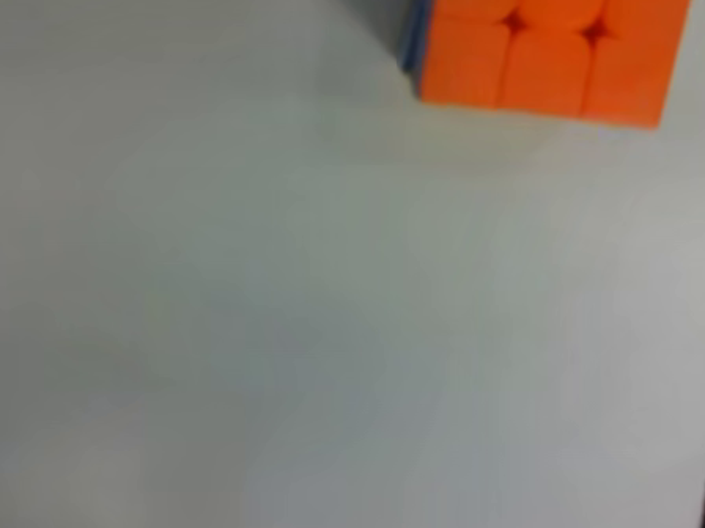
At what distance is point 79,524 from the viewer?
315 mm

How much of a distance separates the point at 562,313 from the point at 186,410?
12.1cm

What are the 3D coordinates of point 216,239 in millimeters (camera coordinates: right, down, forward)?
(-41, -7, 288)

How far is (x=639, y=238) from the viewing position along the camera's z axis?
0.948 feet

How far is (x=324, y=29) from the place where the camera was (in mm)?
272

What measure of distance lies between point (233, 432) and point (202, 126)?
97 millimetres

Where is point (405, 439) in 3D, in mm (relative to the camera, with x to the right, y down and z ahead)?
(17, 56, 307)

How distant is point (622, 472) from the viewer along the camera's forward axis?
0.311 meters

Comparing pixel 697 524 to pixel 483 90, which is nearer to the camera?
pixel 483 90

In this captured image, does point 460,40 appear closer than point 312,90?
Yes

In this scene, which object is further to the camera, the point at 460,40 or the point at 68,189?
the point at 68,189

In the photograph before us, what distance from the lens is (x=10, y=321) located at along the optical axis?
0.295m

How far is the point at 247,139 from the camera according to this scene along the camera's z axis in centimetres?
28.0

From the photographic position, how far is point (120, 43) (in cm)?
27.2

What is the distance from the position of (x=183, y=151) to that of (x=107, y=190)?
0.025 metres

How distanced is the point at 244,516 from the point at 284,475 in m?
0.020

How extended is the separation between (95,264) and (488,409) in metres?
0.129

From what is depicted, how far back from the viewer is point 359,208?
28.6 centimetres

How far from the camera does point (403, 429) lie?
30.6 cm

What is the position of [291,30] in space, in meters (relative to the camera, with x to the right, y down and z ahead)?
(-0.017, -0.065, 0.272)

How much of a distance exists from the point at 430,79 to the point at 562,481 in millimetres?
153
